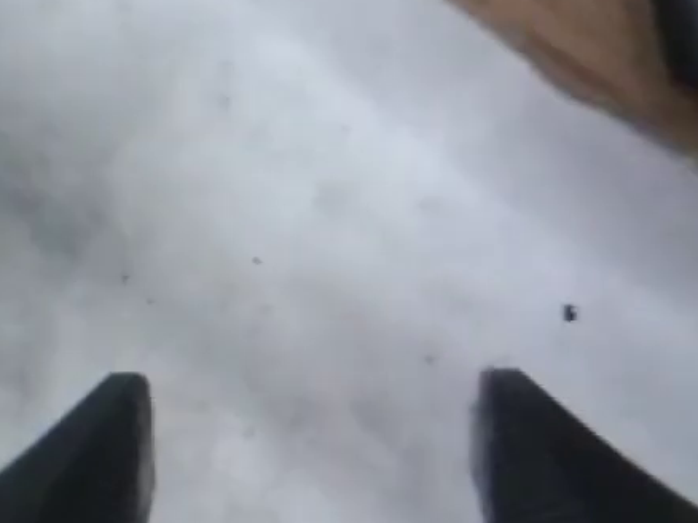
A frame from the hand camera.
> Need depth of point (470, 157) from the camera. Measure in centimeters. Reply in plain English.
Close to 17.9 cm.
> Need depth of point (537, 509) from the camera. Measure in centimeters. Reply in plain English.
Close to 9.8 cm.
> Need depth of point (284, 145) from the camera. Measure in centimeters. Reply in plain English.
Close to 18.3 cm.
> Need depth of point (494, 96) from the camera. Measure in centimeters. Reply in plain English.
Close to 17.6 cm.
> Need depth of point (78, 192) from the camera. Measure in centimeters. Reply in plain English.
Close to 19.0 cm.
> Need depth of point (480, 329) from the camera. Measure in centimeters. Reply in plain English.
Close to 18.7 cm.
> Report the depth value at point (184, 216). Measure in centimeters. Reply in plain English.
Roughly 18.9 cm from the viewpoint.
